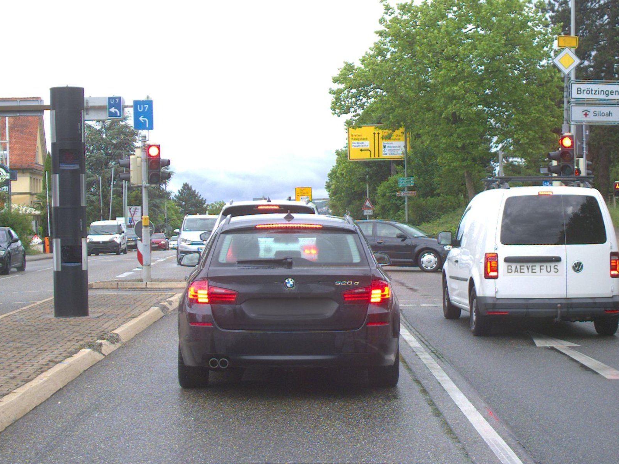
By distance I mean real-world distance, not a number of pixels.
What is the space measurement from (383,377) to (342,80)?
53.5 meters

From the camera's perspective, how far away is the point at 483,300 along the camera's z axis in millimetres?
16341

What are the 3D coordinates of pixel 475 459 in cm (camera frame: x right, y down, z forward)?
(102, 139, 818)

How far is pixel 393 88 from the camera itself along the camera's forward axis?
198 ft

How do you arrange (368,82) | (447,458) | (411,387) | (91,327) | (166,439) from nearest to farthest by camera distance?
1. (447,458)
2. (166,439)
3. (411,387)
4. (91,327)
5. (368,82)

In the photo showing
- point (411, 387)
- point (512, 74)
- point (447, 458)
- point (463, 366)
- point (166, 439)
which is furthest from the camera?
point (512, 74)

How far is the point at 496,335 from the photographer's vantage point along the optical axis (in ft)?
50.6

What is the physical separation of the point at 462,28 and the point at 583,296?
43.1m

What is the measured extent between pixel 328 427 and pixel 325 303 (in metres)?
1.12

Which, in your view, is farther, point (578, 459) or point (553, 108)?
point (553, 108)

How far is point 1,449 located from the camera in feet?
28.1

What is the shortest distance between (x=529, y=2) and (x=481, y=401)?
48.6 meters

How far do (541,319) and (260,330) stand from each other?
5737 millimetres

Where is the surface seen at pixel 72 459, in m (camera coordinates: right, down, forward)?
(-1.47, 1.40, 8.23)

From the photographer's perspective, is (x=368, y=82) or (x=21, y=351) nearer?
(x=21, y=351)

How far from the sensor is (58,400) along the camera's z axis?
10.6m

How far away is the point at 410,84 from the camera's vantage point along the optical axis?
59.3m

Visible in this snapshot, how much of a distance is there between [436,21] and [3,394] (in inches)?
1990

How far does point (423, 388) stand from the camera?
1145 cm

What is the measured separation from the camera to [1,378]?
11208 millimetres

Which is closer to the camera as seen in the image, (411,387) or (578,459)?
(578,459)

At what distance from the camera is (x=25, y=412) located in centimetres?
969

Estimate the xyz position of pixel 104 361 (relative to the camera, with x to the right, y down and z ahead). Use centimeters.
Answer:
(-203, 127, 1310)
